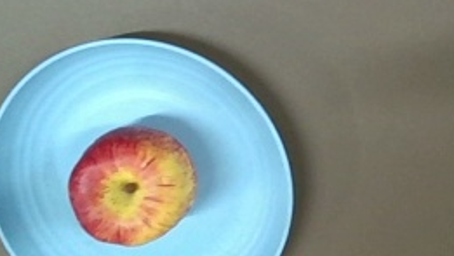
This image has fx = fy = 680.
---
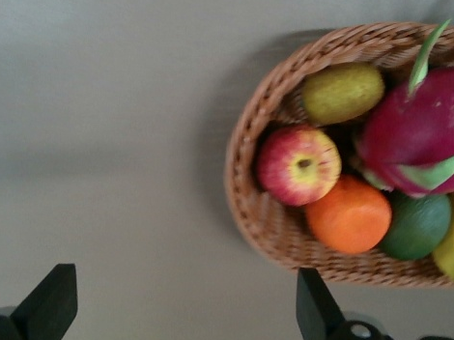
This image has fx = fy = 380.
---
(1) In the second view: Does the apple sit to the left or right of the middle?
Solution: right
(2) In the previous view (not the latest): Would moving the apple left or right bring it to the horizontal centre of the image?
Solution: right
